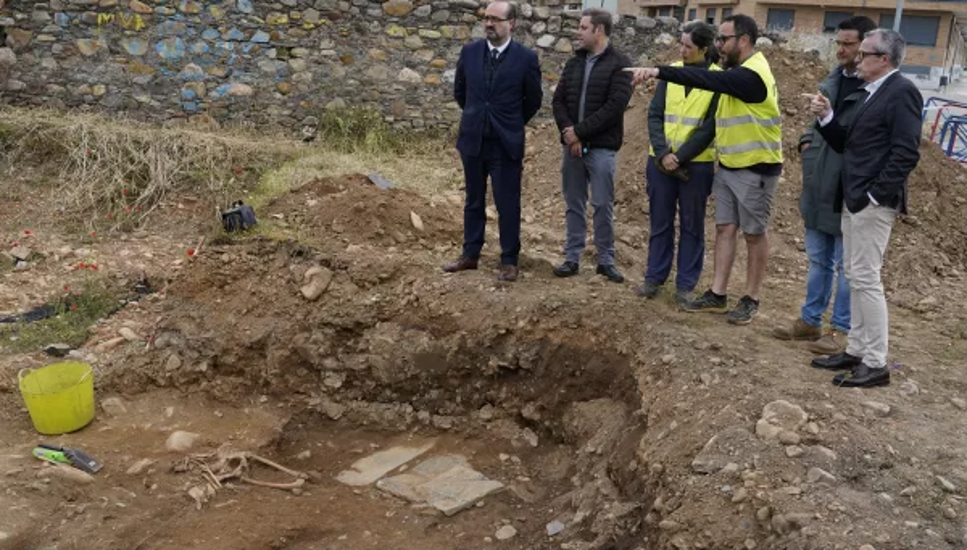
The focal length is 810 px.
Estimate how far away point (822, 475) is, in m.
3.14
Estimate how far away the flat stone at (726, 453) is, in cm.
337.3
